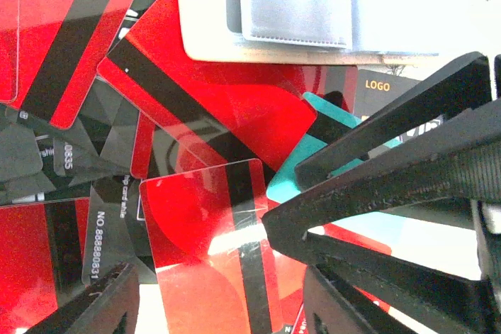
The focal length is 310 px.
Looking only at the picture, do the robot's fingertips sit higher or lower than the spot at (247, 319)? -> Higher.
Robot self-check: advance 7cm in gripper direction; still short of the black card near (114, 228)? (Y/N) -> N.
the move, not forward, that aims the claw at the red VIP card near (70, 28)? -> Left 5.7cm / up 7.1cm.
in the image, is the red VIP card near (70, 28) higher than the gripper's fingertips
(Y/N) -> Y.
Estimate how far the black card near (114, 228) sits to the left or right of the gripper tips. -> Left 4.4cm.
